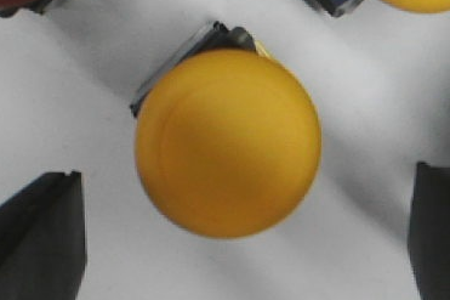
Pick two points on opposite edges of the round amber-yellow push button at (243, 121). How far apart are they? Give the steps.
Actual span ~ 3.8 cm
Edge pixels: (157, 208), (291, 74)
Span in the image = sqrt((291 - 157)**2 + (208 - 74)**2) = 190 px
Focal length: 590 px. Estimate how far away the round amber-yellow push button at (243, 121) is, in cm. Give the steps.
Distance from the camera = focal length * actual span / span in the image = 590 * 3.8 / 190 = 11.8 cm
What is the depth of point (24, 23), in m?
0.181
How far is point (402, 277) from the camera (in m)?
0.209
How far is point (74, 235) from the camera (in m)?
0.114
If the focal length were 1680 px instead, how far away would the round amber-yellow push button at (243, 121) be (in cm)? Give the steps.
Distance from the camera = focal length * actual span / span in the image = 1680 * 3.8 / 190 = 33.6 cm
